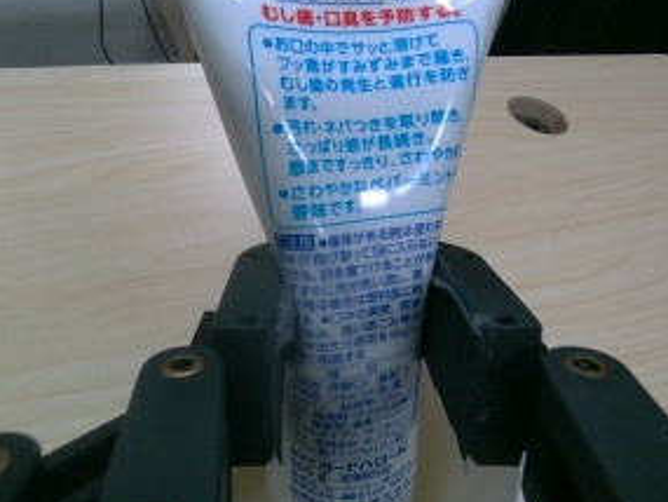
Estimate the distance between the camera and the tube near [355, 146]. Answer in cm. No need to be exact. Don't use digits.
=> eight centimetres
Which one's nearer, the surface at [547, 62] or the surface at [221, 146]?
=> the surface at [221, 146]
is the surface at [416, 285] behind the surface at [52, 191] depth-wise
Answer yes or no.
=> no
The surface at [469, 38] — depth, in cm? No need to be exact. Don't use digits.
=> eight centimetres
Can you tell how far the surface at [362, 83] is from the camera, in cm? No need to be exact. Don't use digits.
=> eight centimetres
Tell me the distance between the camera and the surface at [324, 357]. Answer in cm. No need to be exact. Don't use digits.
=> nine centimetres
